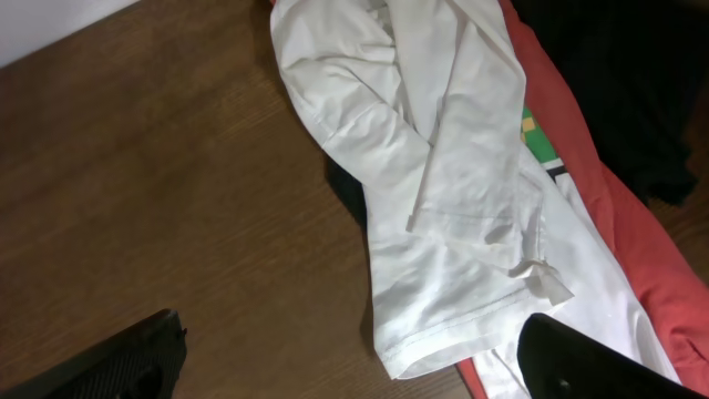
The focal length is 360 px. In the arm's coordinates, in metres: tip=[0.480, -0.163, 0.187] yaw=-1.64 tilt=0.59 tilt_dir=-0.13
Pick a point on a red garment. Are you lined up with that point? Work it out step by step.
Red garment: pixel (604, 223)
Where the gripper would land: (340, 279)
Error right in the picture ≈ 0.200 m
Error up in the picture ≈ 0.046 m
Picture right, in the arm's axes = (cos(yaw), sin(yaw)) = (cos(-1.64), sin(-1.64)) = (-0.069, -0.998)
Picture up, in the arm's axes = (-sin(yaw), cos(yaw)) = (0.998, -0.069)
Move = error right × picture right + error up × picture up = 0.200 × (-0.069, -0.998) + 0.046 × (0.998, -0.069) = (0.032, -0.203) m
Target = tip + move = (0.480, -0.163) + (0.032, -0.203) = (0.512, -0.366) m
Length of the move = √(0.032² + (-0.203)²) = 0.206 m
Lined up (within 0.02 m)? 0.206 ≥ 0.02, so no
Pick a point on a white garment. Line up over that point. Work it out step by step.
White garment: pixel (443, 166)
Where the gripper would land: (340, 279)
Error right in the picture ≈ 0.073 m
Error up in the picture ≈ 0.085 m
Picture right, in the arm's axes = (cos(yaw), sin(yaw)) = (cos(-1.64), sin(-1.64)) = (-0.069, -0.998)
Picture up, in the arm's axes = (-sin(yaw), cos(yaw)) = (0.998, -0.069)
Move = error right × picture right + error up × picture up = 0.073 × (-0.069, -0.998) + 0.085 × (0.998, -0.069) = (0.080, -0.079) m
Target = tip + move = (0.480, -0.163) + (0.080, -0.079) = (0.560, -0.242) m
Length of the move = √(0.080² + (-0.079)²) = 0.112 m
Lined up before the move (within 0.02 m)? 0.112 ≥ 0.02, so no
